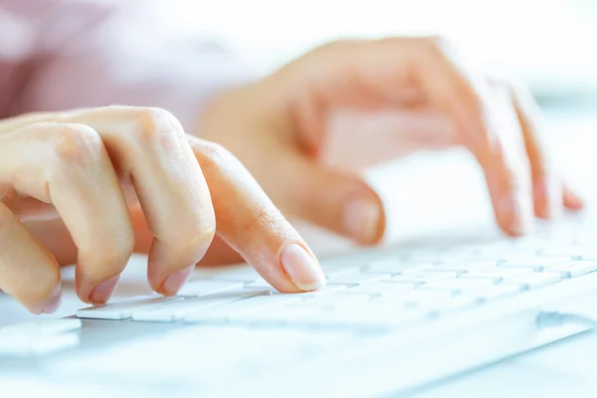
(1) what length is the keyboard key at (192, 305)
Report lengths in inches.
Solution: Roughly 1.1 inches at its longest.
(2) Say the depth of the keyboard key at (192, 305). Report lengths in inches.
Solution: Around 10.2 inches.
